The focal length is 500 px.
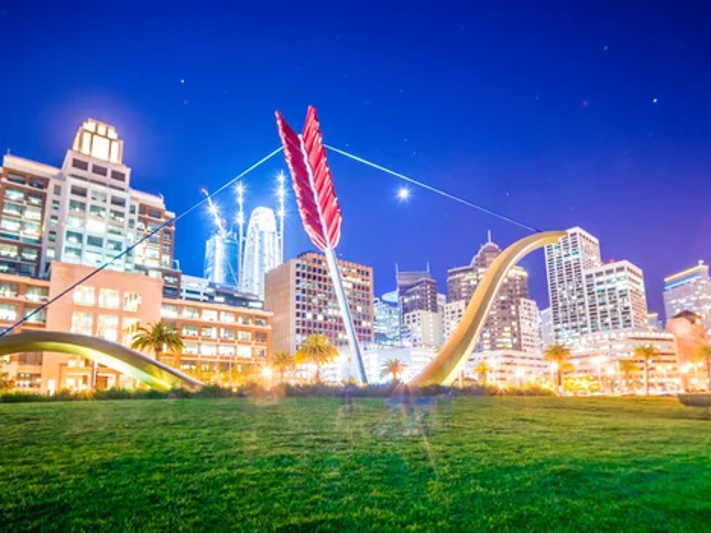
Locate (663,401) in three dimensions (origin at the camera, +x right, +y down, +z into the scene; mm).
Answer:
(22178, 9742, 34691)

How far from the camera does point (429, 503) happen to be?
6509 mm

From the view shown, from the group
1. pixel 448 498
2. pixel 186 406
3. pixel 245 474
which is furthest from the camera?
pixel 186 406

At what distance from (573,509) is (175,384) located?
2480cm

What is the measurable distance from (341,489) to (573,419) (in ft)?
43.1

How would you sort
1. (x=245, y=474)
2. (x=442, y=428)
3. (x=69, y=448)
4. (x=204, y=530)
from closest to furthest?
1. (x=204, y=530)
2. (x=245, y=474)
3. (x=69, y=448)
4. (x=442, y=428)

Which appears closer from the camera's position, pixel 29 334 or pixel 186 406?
pixel 186 406

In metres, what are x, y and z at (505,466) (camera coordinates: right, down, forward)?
(2.62, 3.50, 8.61)

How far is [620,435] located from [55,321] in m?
66.8

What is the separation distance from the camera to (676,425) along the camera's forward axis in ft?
51.8

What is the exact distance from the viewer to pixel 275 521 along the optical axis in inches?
232

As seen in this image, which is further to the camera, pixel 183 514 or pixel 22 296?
pixel 22 296

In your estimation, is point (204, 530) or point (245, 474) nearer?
point (204, 530)

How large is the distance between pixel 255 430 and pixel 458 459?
5.82m

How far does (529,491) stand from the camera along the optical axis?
707cm

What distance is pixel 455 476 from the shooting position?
312 inches

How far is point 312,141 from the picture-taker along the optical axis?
110 feet

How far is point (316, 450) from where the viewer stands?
10126mm

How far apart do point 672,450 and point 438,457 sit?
5.43m

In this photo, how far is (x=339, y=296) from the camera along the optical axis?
34442mm

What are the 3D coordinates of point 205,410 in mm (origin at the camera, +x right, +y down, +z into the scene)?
(-5172, 5038, 17946)

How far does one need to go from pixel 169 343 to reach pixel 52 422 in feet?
133

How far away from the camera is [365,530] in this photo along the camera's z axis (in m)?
5.63
